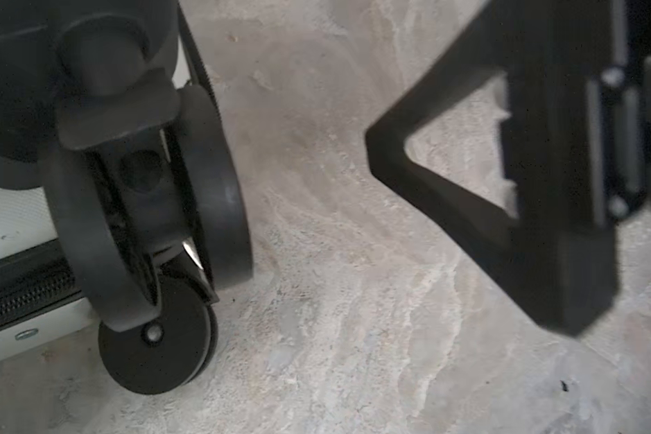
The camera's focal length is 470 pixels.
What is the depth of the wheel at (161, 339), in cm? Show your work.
Physical span ≈ 6.5 cm
Edge pixels: (114, 378), (207, 303)
Apparent span = √((207 - 114)² + (378 - 303)²) = 119 px
Depth = focal length × physical span / apparent span = 470 × 6.5 / 119 = 25.7 cm
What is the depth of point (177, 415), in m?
0.27
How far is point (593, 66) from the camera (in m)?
0.08
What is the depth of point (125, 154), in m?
0.12
